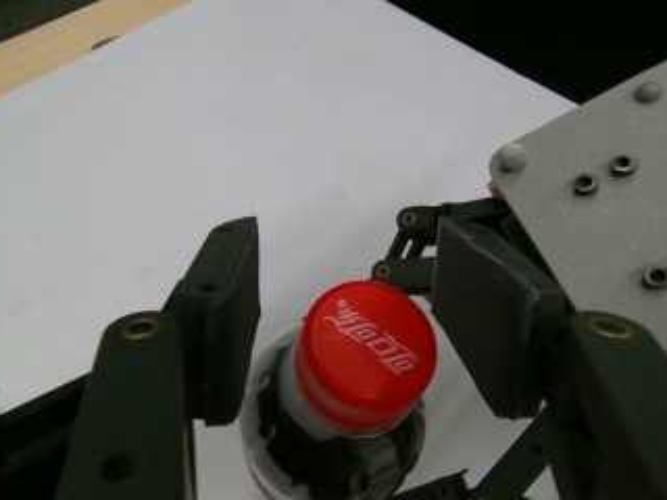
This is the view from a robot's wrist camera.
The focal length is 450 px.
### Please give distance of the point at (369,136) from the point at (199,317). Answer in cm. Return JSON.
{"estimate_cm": 32.8}

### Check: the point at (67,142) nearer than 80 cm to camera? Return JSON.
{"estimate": true}

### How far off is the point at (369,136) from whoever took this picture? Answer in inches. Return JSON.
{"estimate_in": 15.1}

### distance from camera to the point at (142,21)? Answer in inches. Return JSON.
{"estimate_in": 17.0}

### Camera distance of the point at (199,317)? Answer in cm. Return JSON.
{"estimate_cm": 7.8}

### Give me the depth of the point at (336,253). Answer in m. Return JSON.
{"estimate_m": 0.320}

